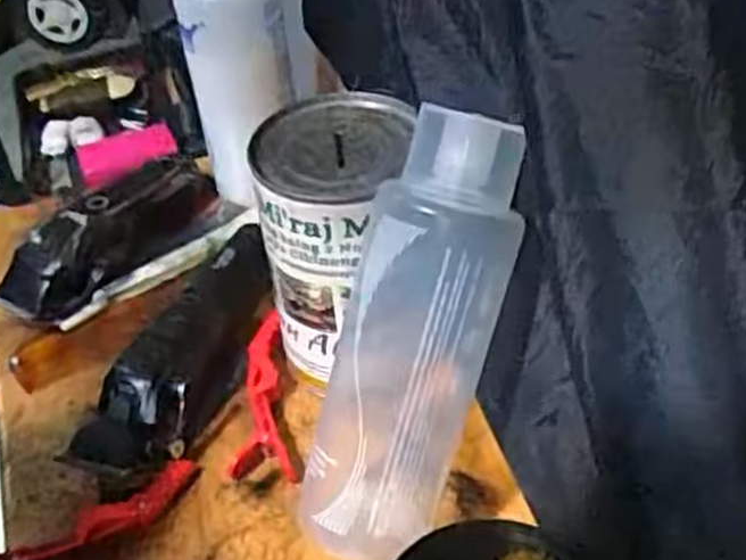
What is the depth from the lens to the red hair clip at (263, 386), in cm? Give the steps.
Opposite edges: (271, 310), (262, 466)
Actual span across the view: about 8.4 cm
Apparent span = sqrt((271 - 262)^2 + (466 - 310)^2) = 156 px
Focal length: about 870 px
Depth = focal length * actual span / apparent span = 870 * 8.4 / 156 = 46.8 cm
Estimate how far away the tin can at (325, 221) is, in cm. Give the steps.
Opposite edges: (390, 97), (293, 370)
Actual span across the view: about 14.9 cm
Apparent span = sqrt((390 - 293)^2 + (370 - 97)^2) = 290 px
Depth = focal length * actual span / apparent span = 870 * 14.9 / 290 = 44.7 cm
